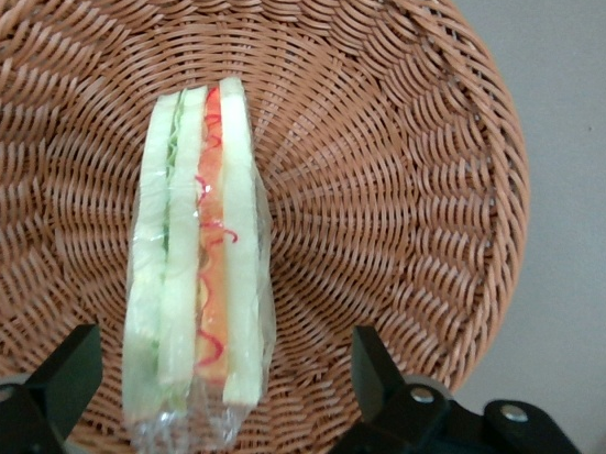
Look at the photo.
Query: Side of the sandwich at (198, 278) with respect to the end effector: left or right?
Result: left
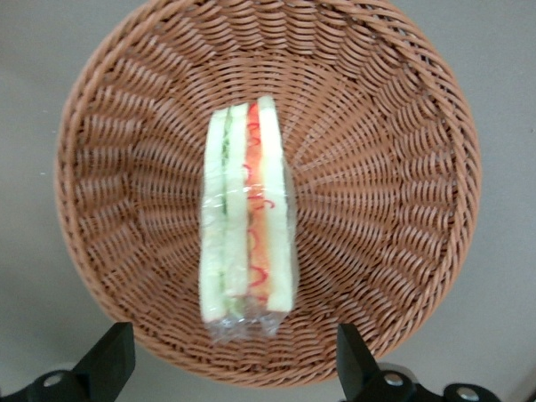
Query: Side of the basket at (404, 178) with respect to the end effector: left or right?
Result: right
